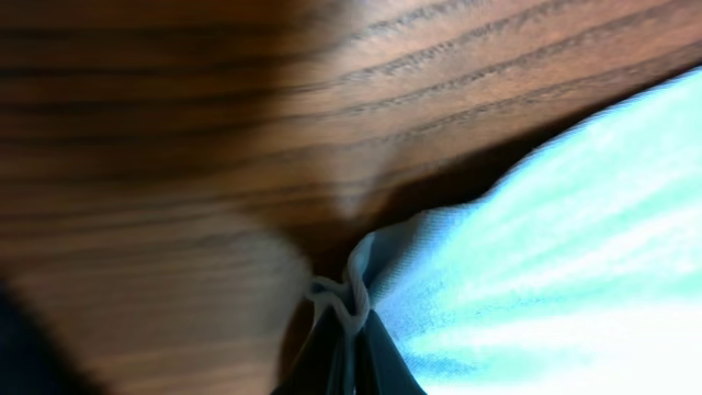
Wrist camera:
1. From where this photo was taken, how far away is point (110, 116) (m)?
around 0.073 m
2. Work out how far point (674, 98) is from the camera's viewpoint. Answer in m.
around 0.090 m
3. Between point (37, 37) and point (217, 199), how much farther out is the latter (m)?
around 0.022 m
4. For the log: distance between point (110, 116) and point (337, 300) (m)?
around 0.068 m
